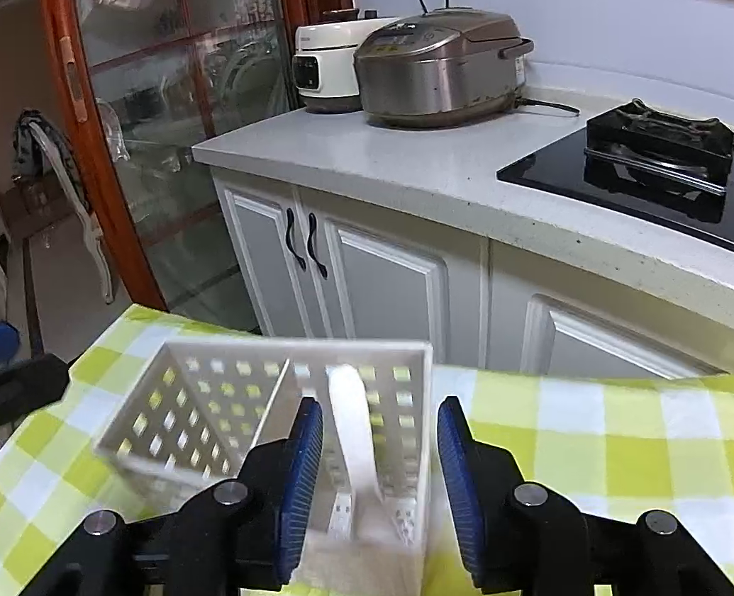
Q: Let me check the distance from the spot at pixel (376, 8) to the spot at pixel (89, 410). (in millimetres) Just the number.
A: 1221
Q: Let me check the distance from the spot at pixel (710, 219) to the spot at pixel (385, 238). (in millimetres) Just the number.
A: 443
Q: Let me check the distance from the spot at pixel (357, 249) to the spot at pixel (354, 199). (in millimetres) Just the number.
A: 92
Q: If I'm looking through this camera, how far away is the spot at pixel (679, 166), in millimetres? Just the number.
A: 444
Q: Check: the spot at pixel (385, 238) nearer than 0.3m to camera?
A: No
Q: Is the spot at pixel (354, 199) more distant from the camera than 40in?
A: No
